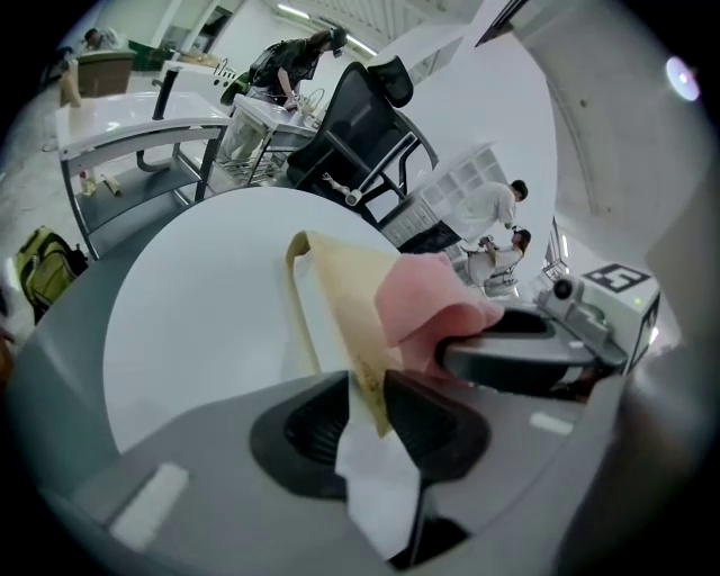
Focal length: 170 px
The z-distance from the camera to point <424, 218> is 1.963 m.
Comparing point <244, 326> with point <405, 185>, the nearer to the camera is point <244, 326>.
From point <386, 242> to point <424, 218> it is 1.883 m.
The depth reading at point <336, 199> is 0.837 m.
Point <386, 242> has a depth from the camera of 0.384 m.
